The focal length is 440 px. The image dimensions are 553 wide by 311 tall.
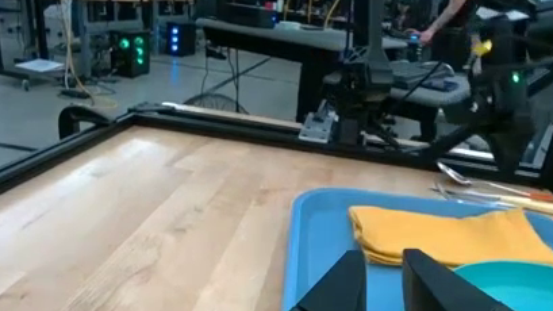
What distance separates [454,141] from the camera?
71.0cm

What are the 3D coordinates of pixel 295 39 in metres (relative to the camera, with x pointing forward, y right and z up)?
(1.240, 0.057, 0.318)

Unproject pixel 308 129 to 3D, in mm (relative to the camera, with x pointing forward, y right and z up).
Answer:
(797, 61, 47)

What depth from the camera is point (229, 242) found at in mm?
451

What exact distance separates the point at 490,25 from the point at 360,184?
0.274 m

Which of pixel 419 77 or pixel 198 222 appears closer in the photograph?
pixel 198 222

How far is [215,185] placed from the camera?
582 mm

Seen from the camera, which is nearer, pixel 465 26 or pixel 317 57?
pixel 465 26

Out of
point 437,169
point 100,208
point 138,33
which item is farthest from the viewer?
point 138,33

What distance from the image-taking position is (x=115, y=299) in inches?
14.04

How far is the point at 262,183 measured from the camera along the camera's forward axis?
0.603 m

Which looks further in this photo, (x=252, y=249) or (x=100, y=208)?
(x=100, y=208)

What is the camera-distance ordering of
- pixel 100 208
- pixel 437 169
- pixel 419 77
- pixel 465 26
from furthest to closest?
pixel 419 77 > pixel 437 169 > pixel 465 26 > pixel 100 208

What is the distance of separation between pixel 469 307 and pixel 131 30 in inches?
193.87

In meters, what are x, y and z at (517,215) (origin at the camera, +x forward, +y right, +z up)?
(0.526, 0.312, -0.077)

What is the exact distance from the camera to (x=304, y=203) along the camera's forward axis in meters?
0.509

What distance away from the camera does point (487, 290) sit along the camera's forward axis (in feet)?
1.214

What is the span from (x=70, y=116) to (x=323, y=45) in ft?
2.262

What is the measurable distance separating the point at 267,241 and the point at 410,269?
0.378 meters

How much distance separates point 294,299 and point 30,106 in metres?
3.946

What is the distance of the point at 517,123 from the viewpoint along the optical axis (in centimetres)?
49.2

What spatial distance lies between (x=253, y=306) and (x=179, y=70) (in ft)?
16.571

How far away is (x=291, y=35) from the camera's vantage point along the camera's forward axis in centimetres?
126.4
